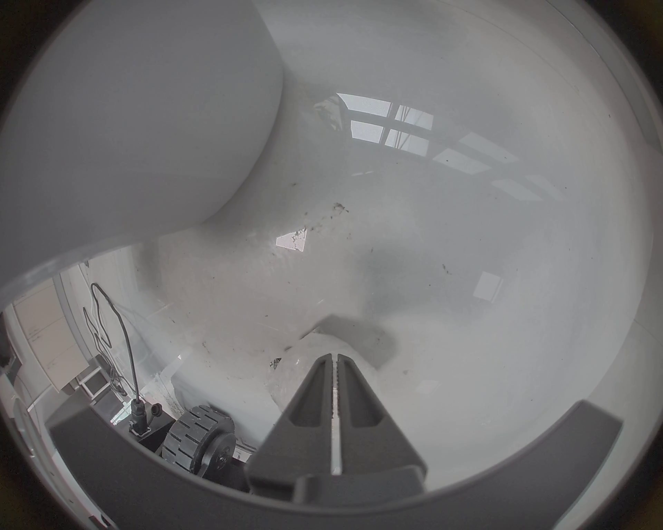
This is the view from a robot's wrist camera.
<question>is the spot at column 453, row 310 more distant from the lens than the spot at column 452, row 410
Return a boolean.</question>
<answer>false</answer>
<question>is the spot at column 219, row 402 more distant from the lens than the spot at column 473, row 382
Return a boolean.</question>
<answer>true</answer>
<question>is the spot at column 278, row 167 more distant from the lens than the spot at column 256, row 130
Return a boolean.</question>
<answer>true</answer>
